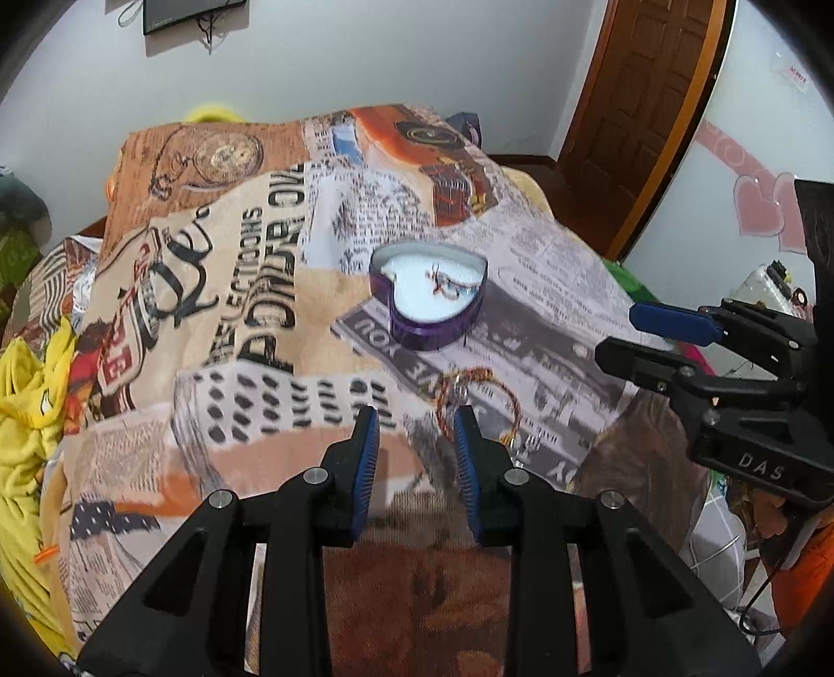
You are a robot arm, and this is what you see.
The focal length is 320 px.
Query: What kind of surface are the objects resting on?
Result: A cloth with newspaper-style prints
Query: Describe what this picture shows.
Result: Black gripper jaws with blue pads reach over a cloth with newspaper-style prints, where a purple heart-shaped container and a beaded bracelet-like loop lie, while another gripper marked DAS is visible on the right.
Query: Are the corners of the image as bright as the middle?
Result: No, the corners are darkened while the middle is well lit.
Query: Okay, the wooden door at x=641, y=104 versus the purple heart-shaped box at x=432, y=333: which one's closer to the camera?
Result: The purple heart-shaped box.
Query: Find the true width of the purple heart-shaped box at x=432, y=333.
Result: 3.6 inches.
